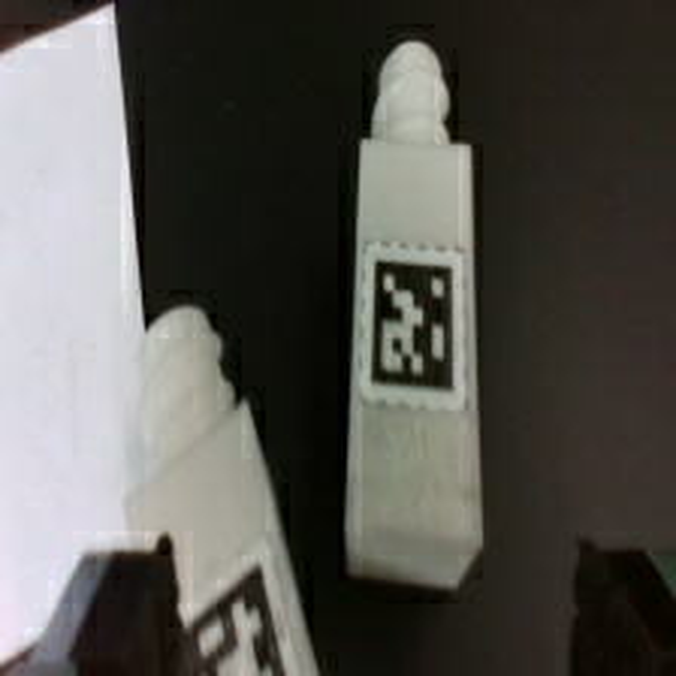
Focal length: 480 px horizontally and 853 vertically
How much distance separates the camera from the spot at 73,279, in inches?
6.2
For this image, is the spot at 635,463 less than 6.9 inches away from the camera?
Yep
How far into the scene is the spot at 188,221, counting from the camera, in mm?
161
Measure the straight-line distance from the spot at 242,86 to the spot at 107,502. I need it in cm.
9.2
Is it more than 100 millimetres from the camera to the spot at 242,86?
Yep
